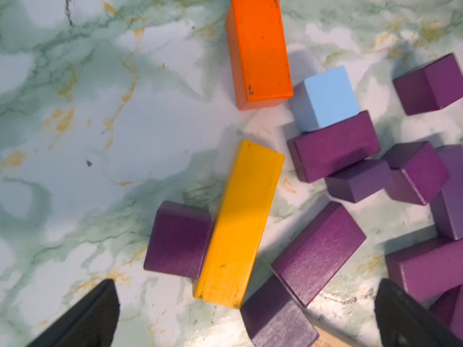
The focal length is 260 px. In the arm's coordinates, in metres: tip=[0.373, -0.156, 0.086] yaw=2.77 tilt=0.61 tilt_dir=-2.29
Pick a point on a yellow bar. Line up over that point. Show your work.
Yellow bar: at (238, 224)
Spot straight below the gripper: (217, 245)
Error right in the picture ≈ 0.013 m
Error up in the picture ≈ 0.011 m
Picture right, in the arm's axes = (cos(yaw), sin(yaw)) = (cos(2.77), sin(2.77)) = (-0.932, 0.363)
Picture up, in the arm's axes = (-sin(yaw), cos(yaw)) = (-0.363, -0.932)
Move = error right · picture right + error up · picture up = 0.013 · (-0.932, 0.363) + 0.011 · (-0.363, -0.932) = (-0.016, -0.006) m
New position = tip + move = (0.373, -0.156) + (-0.016, -0.006) = (0.357, -0.162) m
Distance to move = √((-0.016)² + (-0.006)²) = 0.017 m
Lined up before moving (within 0.02 m)? 0.017 < 0.02, so yes
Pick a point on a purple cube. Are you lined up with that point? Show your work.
Purple cube: at (178, 238)
Spot straight below the gripper: (217, 245)
Error right in the picture ≈ -0.023 m
Error up in the picture ≈ 0.008 m
Picture right, in the arm's axes = (cos(yaw), sin(yaw)) = (cos(2.77), sin(2.77)) = (-0.932, 0.363)
Picture up, in the arm's axes = (-sin(yaw), cos(yaw)) = (-0.363, -0.932)
Move = error right · picture right + error up · picture up = -0.023 · (-0.932, 0.363) + 0.008 · (-0.363, -0.932) = (0.019, -0.016) m
New position = tip + move = (0.373, -0.156) + (0.019, -0.016) = (0.392, -0.172) m
Distance to move = √(0.019² + (-0.016)²) = 0.025 m
Lined up (within 0.02 m)? 0.025 ≥ 0.02, so no
